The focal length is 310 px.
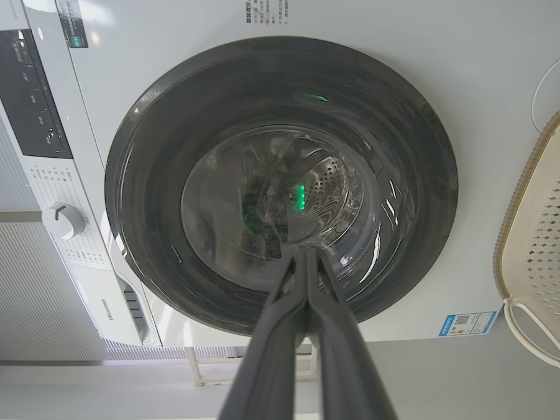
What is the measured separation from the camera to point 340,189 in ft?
1.60

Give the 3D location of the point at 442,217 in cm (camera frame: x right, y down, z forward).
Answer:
(22.8, 1.1, 41.8)

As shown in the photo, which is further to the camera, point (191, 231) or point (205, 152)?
point (191, 231)

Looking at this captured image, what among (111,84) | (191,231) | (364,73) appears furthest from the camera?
(191,231)

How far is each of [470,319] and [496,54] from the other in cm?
48.1

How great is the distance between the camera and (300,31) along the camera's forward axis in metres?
0.35

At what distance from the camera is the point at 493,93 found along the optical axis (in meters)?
0.38

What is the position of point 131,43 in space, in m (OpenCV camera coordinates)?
(-0.165, -0.184, 0.357)

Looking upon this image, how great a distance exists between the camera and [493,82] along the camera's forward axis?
372 mm

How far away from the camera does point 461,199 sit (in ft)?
1.47

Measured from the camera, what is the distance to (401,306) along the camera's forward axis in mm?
554

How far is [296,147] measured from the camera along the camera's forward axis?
0.45 m

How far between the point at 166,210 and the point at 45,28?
0.24m

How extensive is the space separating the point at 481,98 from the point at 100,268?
23.93 inches

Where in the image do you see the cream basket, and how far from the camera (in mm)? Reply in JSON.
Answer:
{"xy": [547, 242], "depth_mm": 420}

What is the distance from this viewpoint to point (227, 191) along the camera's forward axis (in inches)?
18.57

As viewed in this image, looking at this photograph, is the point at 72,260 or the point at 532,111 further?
the point at 72,260

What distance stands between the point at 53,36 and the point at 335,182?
38.9 cm
